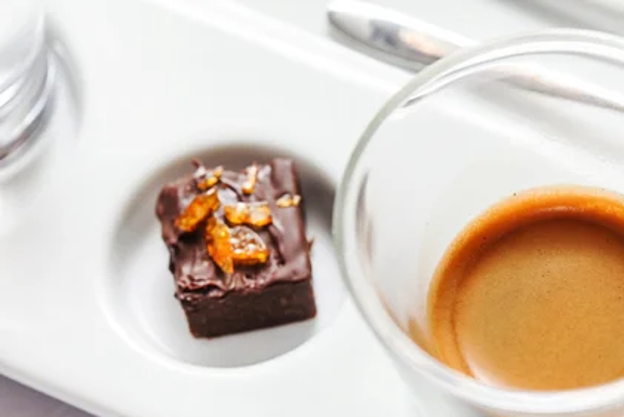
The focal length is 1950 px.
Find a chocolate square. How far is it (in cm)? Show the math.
Pixel: (246, 282)
Edges: (234, 172), (245, 331)
Span in the image = sqrt((245 - 234)^2 + (331 - 172)^2) = 159 px
Physical span ≈ 2.7 cm
Distance from the camera = focal length * physical span / span in the image = 1950 * 2.7 / 159 = 33.1 cm
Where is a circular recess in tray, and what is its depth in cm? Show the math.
Pixel: (154, 276)
Edges: (110, 297), (332, 241)
Span in the image = sqrt((332 - 110)^2 + (297 - 241)^2) = 229 px
Physical span ≈ 4.0 cm
Distance from the camera = focal length * physical span / span in the image = 1950 * 4.0 / 229 = 34.1 cm
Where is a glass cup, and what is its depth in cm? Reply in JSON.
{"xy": [544, 147], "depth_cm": 33.0}
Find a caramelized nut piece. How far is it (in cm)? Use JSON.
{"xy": [220, 244], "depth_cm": 32.7}
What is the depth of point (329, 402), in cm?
31.9
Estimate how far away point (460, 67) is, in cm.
31.5
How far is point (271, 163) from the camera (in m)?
0.334
